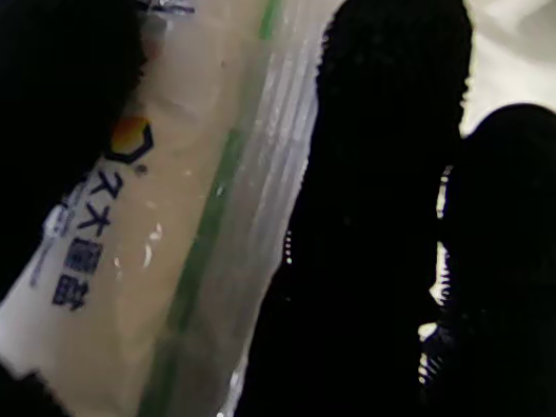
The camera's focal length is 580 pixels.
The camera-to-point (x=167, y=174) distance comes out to 8.2 cm.
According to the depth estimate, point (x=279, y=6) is 8.5 cm from the camera.
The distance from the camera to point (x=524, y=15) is 62.9 cm.
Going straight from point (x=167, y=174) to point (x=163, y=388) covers 3.1 cm.
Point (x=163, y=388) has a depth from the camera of 8.5 cm.
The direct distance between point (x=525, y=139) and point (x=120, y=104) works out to 5.9 cm.
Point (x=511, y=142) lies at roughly 9.1 cm from the camera.
